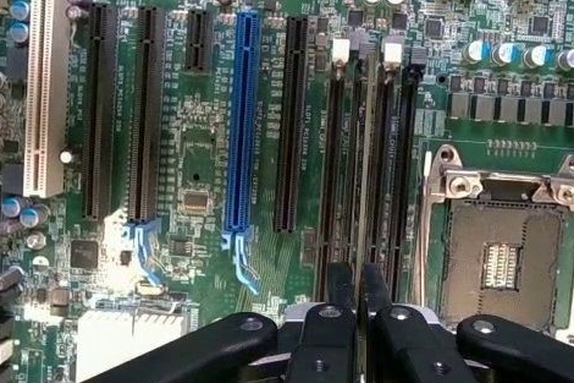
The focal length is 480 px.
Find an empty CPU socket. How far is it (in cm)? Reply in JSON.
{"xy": [500, 252], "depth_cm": 20.8}
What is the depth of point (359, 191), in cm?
20.5
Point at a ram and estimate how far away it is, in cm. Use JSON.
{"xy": [362, 160], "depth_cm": 20.4}
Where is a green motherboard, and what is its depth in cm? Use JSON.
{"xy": [183, 186], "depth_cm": 20.7}
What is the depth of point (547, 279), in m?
0.208
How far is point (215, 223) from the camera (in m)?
0.208
